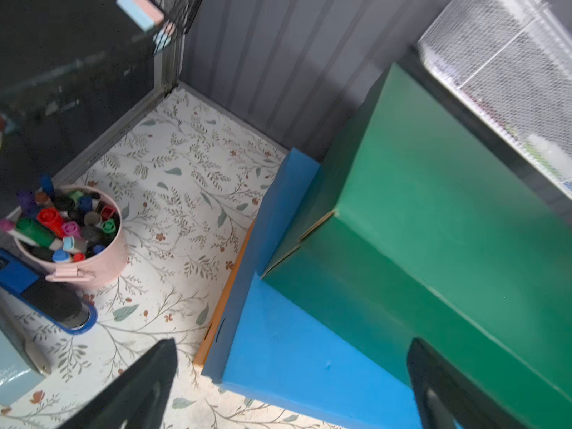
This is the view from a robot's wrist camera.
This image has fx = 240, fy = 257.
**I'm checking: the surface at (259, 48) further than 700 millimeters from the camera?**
No.

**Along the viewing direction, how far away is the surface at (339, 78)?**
516 millimeters.

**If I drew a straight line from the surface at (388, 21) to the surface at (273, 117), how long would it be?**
310 millimeters.

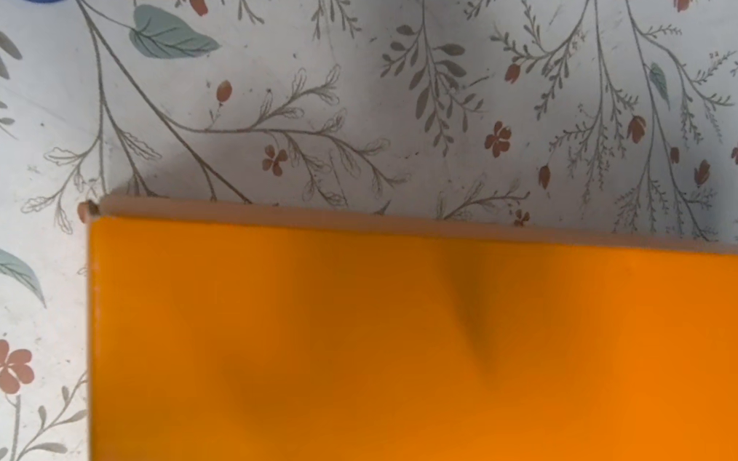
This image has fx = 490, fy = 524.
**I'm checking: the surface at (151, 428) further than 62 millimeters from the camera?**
Yes.

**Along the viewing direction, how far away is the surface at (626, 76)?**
316 millimeters.

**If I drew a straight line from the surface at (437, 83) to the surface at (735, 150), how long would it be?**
250 millimeters.

